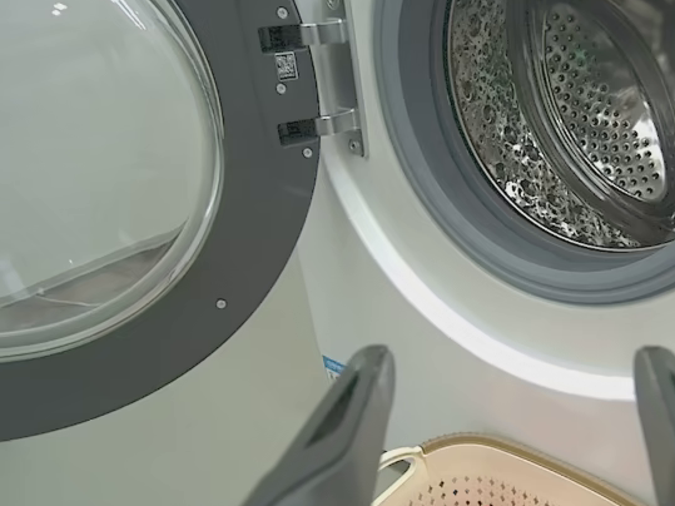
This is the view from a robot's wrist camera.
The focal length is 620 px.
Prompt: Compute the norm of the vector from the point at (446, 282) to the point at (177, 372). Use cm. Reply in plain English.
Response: The direct distance between the point at (446, 282) and the point at (177, 372) works out to 23.2 centimeters.

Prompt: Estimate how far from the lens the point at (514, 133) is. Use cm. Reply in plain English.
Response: The estimated depth of the point at (514, 133) from the camera is 77.2 centimeters.

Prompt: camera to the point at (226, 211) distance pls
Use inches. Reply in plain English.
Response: Measured from the camera, the point at (226, 211) is 20.3 inches away.

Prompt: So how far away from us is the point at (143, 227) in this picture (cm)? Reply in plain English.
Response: The distance from the camera to the point at (143, 227) is 49.5 centimeters.

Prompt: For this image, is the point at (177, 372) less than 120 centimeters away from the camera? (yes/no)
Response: yes

